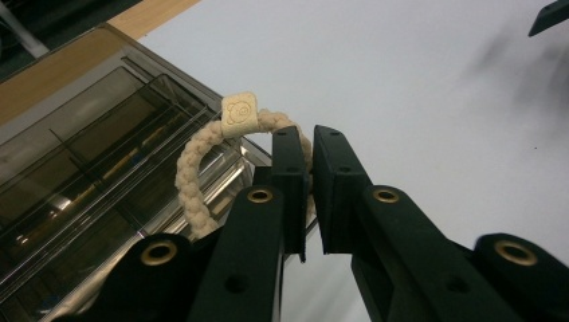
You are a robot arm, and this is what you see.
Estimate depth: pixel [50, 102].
Estimated at 309 millimetres.
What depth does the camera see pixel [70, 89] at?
319 millimetres.
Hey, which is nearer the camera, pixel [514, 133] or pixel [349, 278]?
That would be pixel [349, 278].
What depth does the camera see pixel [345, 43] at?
The depth is 349 millimetres.
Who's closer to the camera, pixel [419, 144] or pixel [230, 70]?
Pixel [419, 144] is in front.
